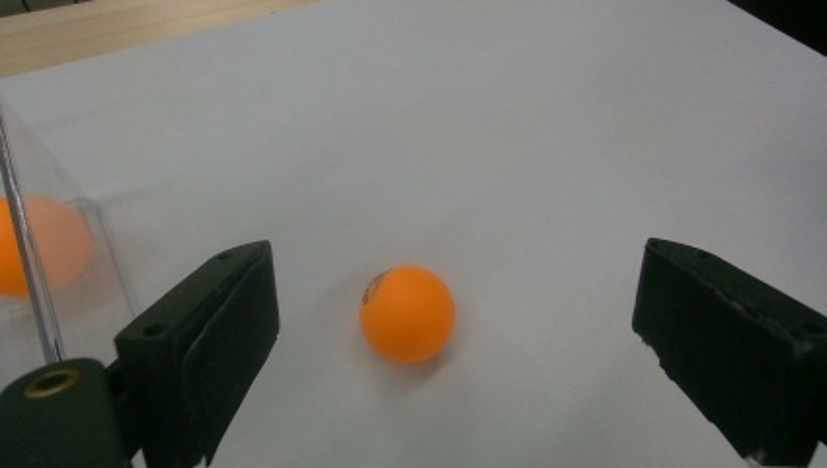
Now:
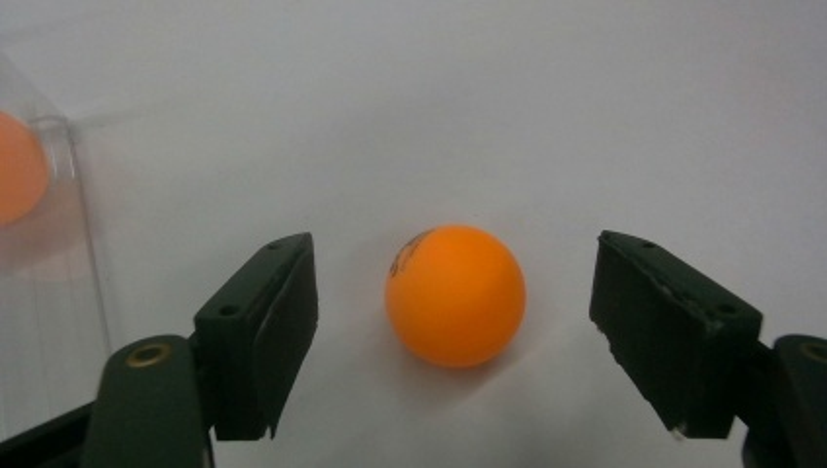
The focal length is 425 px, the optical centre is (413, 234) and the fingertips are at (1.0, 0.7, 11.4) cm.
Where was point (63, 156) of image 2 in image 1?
[95, 229]
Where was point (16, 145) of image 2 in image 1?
[61, 220]
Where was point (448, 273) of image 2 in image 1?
[403, 299]
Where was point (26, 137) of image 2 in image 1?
[67, 214]
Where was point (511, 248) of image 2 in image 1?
[444, 279]
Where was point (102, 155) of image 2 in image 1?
[123, 227]
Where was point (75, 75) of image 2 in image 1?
[95, 161]
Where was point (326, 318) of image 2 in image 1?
[310, 338]
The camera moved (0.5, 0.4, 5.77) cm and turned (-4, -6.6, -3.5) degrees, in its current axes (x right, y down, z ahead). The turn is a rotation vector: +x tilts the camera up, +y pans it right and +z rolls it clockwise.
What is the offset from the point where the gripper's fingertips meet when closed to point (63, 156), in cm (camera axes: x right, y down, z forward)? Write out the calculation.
Same point in image 1: (95, 229)
Lens distortion: small
Corrected for the turn = (95, 229) rotated by (4, 6.6, 3.5) degrees = (166, 184)
Parallax in x = 166 − 63 = 103 px
Pixels from centre = 166 − 413 = -247 px
Depth = (focal length × move right − pixels from centre × move ahead) / parallax = (425 × 0.5 − (-247) × 5.77) / 103 = (212.5 − (-1425.19)) / 103 = 1637.69 / 103 = 15.9 cm
Right of the camera ≈ -13.3 cm
Down from the camera ≈ -2.9 cm
From the fingertips = (right, down, depth) − fingertips = (-13.3, -2.9, 15.9) − (1.0, 0.7, 11.4) = (-14.3, -3.6, 4.5) cm
Would closing now pinch that exact spot? no
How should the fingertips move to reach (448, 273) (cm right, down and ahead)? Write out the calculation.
Same point in image 1: (403, 299)
Lens distortion: small
Corrected for the turn = (403, 299) rotated by (4, 6.6, 3.5) degrees = (449, 270)
Parallax in y = 270 − 273 = -3 px, too small to triangulate
Depth by eye ≈ 10.7 cm
Right of the camera = (x − centre x) × depth / focal length = (448 − 413) × 10.7 / 425 = 0.9 cm
Down from the camera = (y − centre y) × depth / focal length = (273 − 234) × 10.7 / 425 = 1.0 cm
From the fingertips = (right, down, depth) − fingertips = (0.9, 1.0, 10.7) − (1.0, 0.7, 11.4) = (-0.1, 0.3, -0.7) cm
Would closing now pinch that exact spot? yes
